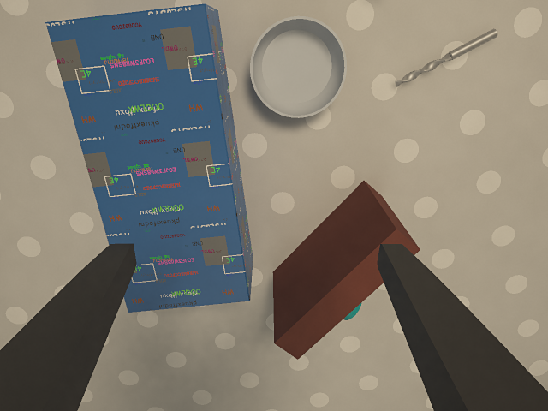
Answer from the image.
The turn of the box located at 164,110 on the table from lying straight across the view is 84 deg.
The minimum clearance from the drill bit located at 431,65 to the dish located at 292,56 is 1.5 inches.
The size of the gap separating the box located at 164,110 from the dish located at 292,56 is 0.7 inches.
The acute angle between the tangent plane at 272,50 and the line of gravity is 89 deg.
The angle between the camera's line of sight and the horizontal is 68 deg.
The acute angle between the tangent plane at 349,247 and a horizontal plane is 90 deg.
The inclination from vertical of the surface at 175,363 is 90 deg.
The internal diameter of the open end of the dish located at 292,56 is 2.3 inches.
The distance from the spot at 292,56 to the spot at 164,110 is 3.8 inches.
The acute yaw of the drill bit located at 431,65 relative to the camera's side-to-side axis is 28 deg.
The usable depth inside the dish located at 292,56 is 0.6 inches.
